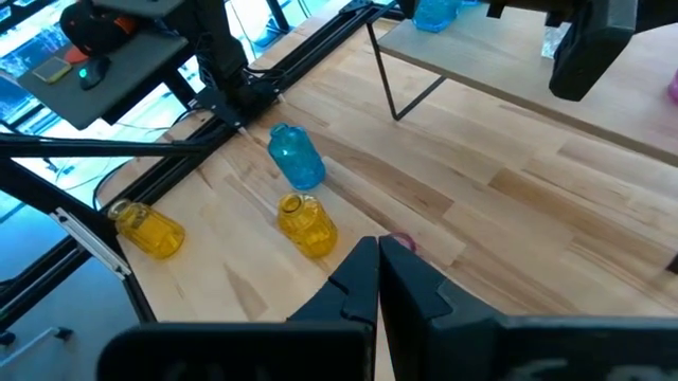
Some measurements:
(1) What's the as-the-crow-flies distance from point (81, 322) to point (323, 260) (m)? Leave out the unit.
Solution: 1.834
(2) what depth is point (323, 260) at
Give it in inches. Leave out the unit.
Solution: 18.7
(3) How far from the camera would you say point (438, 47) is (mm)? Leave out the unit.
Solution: 426
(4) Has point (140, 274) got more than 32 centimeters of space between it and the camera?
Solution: Yes.
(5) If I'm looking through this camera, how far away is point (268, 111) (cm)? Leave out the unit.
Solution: 71.7
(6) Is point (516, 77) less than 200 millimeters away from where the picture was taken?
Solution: No.
